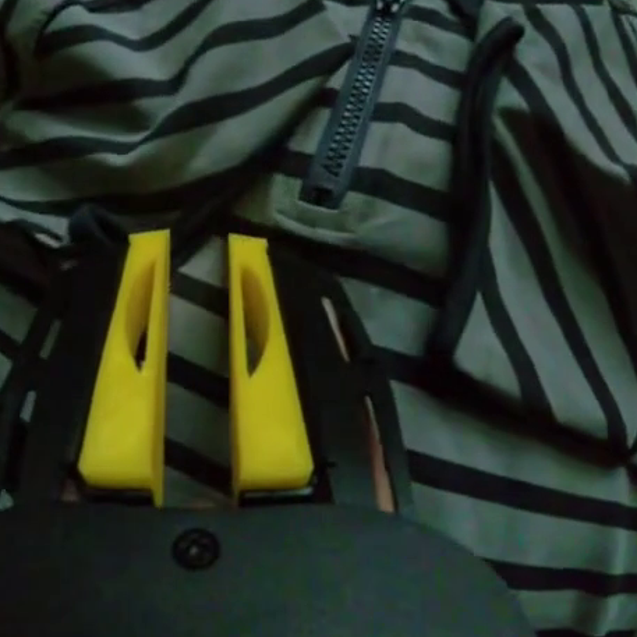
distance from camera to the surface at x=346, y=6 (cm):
16.0
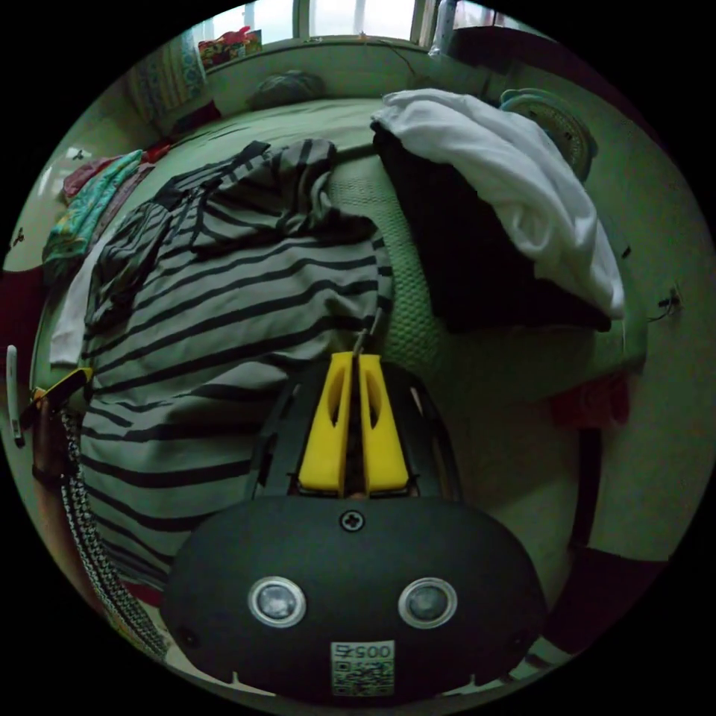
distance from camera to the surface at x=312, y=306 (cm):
17.4
